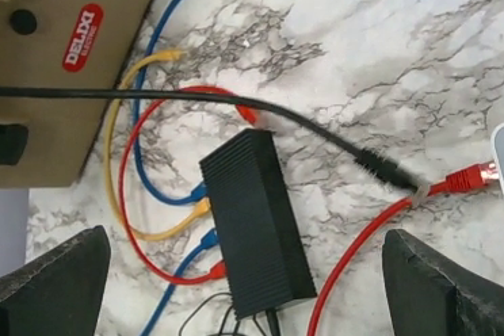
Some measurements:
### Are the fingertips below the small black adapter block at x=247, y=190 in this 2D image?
yes

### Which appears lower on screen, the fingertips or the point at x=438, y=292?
the point at x=438, y=292

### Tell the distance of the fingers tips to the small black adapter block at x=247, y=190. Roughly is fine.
27 cm

